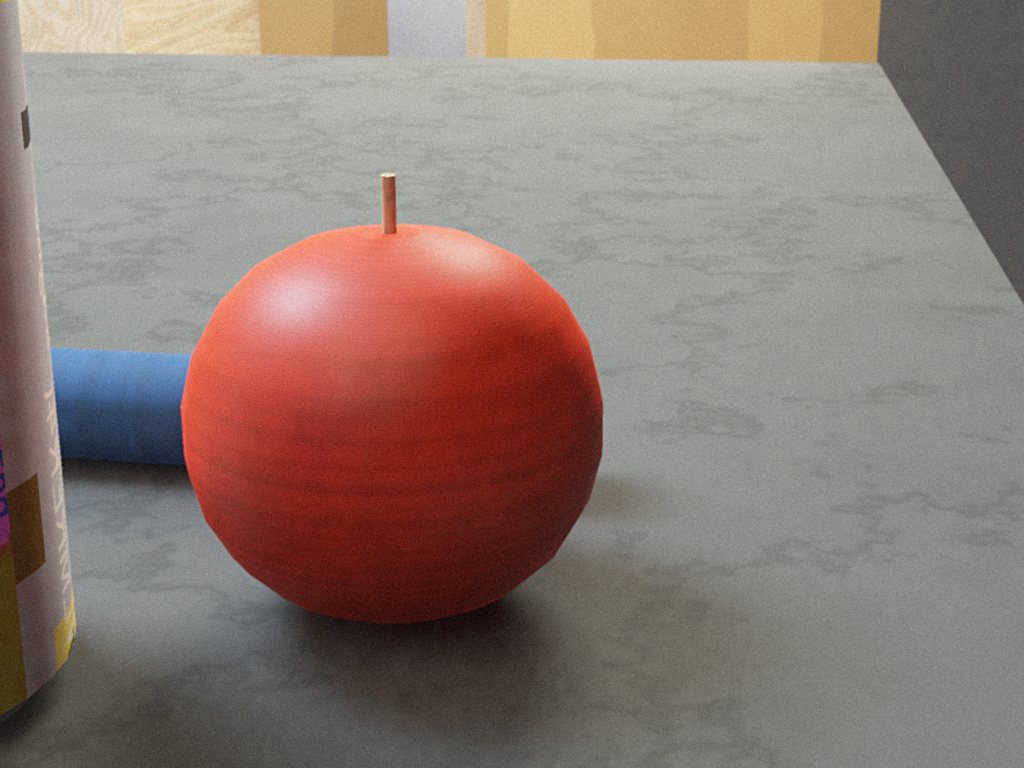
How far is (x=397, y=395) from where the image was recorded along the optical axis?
268mm

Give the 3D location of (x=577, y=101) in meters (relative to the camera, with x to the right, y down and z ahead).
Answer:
(0.034, -0.148, 0.885)

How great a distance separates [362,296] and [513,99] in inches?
24.91

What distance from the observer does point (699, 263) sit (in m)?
0.556

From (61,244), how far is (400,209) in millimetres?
126

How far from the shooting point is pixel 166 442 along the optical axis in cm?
36.7

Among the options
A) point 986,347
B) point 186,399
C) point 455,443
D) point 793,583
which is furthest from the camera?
point 986,347

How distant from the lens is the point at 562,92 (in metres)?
0.915

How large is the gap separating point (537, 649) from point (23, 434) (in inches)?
3.75

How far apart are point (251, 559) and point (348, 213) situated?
1.168ft

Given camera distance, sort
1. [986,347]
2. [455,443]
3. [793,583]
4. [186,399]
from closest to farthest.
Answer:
[455,443], [186,399], [793,583], [986,347]

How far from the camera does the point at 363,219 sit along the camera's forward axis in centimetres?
62.0

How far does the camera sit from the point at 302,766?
0.259 metres

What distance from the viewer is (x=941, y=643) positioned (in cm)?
29.7

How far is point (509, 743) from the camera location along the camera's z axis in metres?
0.265

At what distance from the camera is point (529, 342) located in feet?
0.917

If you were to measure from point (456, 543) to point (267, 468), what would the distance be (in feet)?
0.108

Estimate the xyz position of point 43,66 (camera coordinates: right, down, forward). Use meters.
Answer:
(-0.283, -0.192, 1.023)

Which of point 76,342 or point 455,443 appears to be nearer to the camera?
point 455,443

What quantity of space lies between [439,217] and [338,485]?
0.362m

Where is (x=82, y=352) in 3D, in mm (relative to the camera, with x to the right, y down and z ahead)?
(-96, -7, 377)

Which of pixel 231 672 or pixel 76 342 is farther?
pixel 76 342
